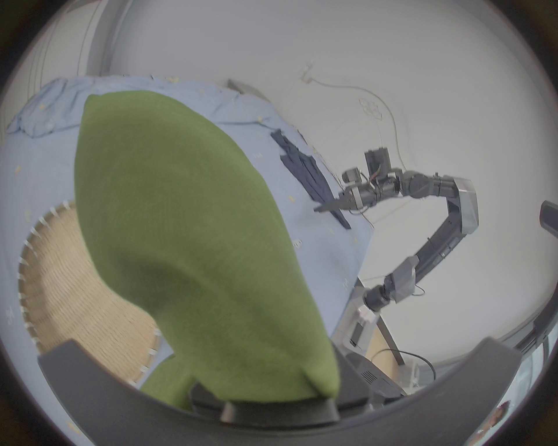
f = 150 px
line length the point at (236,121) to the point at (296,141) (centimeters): 58
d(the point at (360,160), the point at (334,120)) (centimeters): 37
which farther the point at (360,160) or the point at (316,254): point at (360,160)
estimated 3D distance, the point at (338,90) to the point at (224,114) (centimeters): 93
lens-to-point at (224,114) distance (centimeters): 59
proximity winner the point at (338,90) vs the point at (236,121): point at (236,121)
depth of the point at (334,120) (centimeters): 99
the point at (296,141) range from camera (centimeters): 109
